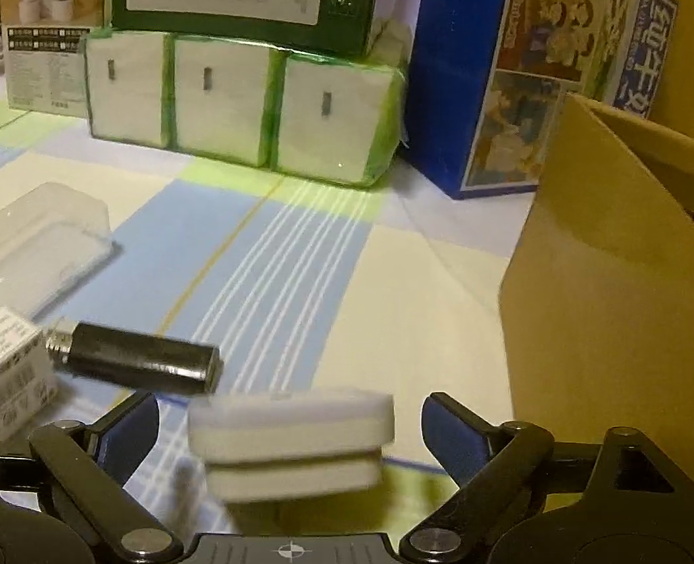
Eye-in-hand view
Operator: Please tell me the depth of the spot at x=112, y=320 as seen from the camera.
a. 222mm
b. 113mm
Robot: a
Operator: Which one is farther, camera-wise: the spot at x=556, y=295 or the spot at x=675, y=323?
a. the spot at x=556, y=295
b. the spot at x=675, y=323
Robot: a
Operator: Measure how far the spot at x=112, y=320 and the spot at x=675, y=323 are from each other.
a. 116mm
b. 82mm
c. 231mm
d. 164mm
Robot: c
